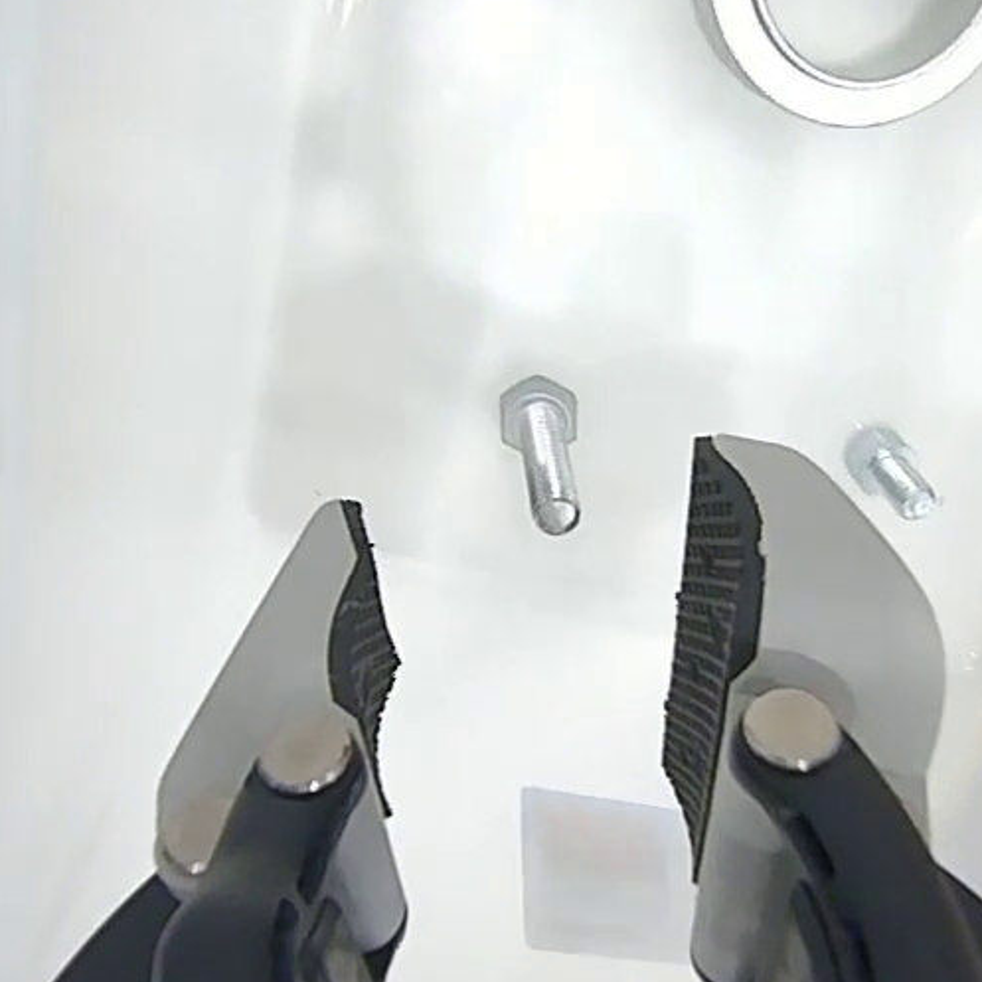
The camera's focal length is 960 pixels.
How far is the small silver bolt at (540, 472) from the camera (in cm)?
17.5
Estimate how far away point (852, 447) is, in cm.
19.1
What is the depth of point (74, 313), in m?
0.161
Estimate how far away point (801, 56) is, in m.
0.152
